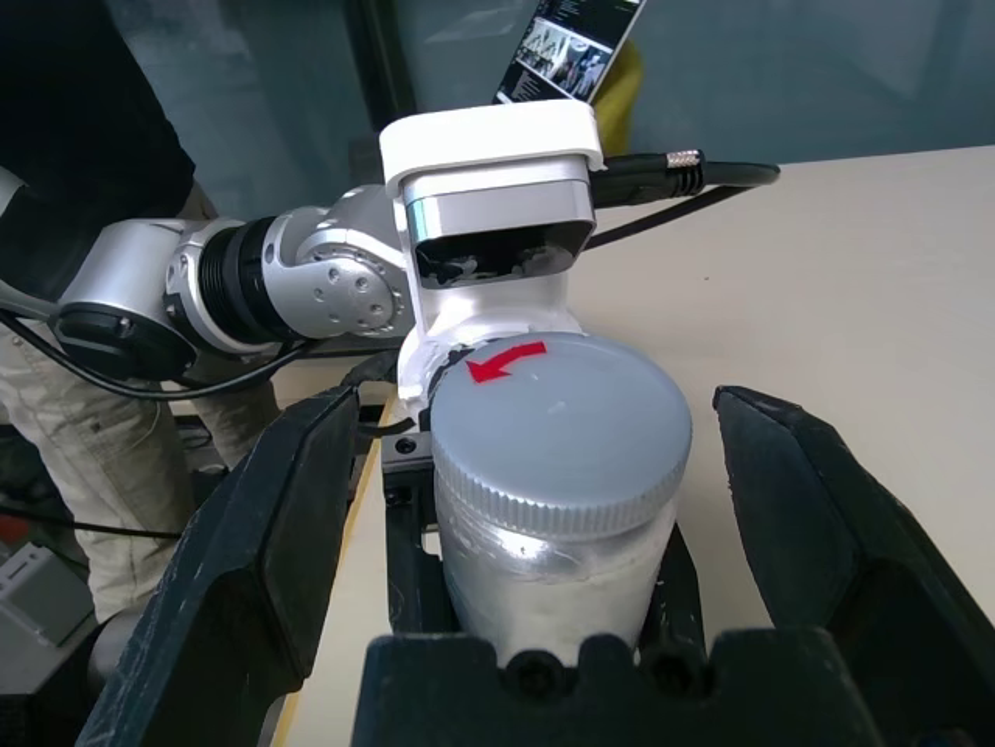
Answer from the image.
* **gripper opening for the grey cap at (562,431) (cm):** 4.7
